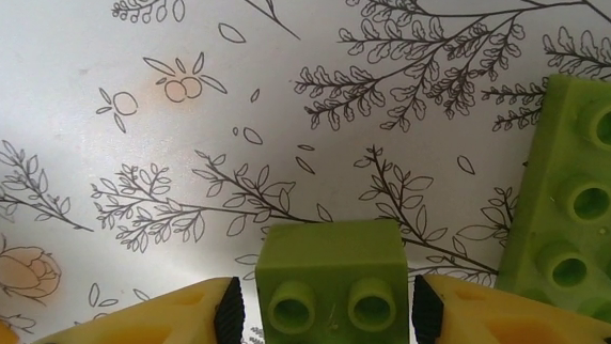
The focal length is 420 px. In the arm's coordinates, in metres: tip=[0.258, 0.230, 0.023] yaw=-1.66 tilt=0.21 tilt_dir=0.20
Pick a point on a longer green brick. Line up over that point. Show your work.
Longer green brick: pixel (593, 212)
Spot straight below the gripper: (328, 295)
Offset right in the picture ≈ 0.054 m
Offset up in the picture ≈ 0.021 m
Picture right, in the arm's axes = (cos(yaw), sin(yaw)) = (cos(-1.66), sin(-1.66)) = (-0.089, -0.996)
Picture up, in the arm's axes = (-sin(yaw), cos(yaw)) = (0.996, -0.089)
Move = offset right · picture right + offset up · picture up = 0.054 · (-0.089, -0.996) + 0.021 · (0.996, -0.089) = (0.016, -0.056) m
New position = tip + move = (0.258, 0.230) + (0.016, -0.056) = (0.274, 0.174) m
Length of the move = √(0.016² + (-0.056)²) = 0.058 m
Lined up before moving (within 0.02 m)? 0.058 ≥ 0.02, so no
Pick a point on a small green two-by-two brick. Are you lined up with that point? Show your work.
Small green two-by-two brick: pixel (333, 302)
Spot straight below the gripper: (328, 295)
Offset right in the picture ≈ 0.002 m
Offset up in the picture ≈ 0.003 m
Picture right, in the arm's axes = (cos(yaw), sin(yaw)) = (cos(-1.66), sin(-1.66)) = (-0.089, -0.996)
Picture up, in the arm's axes = (-sin(yaw), cos(yaw)) = (0.996, -0.089)
Move = offset right · picture right + offset up · picture up = 0.002 · (-0.089, -0.996) + 0.003 · (0.996, -0.089) = (0.003, -0.002) m
New position = tip + move = (0.258, 0.230) + (0.003, -0.002) = (0.261, 0.228) m
Length of the move = √(0.003² + (-0.002)²) = 0.004 m
Lined up (within 0.02 m)? 0.004 < 0.02, so yes
